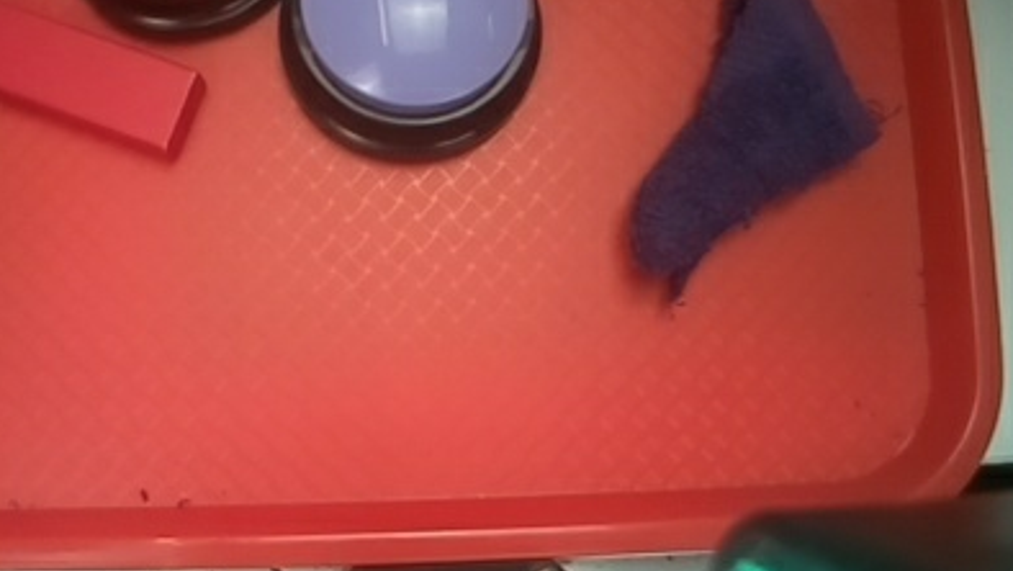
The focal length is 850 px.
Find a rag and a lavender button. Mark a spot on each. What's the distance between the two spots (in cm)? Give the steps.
Rag: pixel (752, 114), depth ≈ 28.1 cm
Lavender button: pixel (412, 11), depth ≈ 26.2 cm
Offset in the image plane ≈ 11.8 cm
Depth offset = 28.1 - 26.2 = 1.9 cm
Total distance = sqrt(offset in the image plane^2 + depth offset^2) = sqrt(11.8^2 + 1.9^2) = 12.0 cm
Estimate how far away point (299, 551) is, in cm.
27.4
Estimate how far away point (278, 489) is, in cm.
28.6
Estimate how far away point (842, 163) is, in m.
0.294
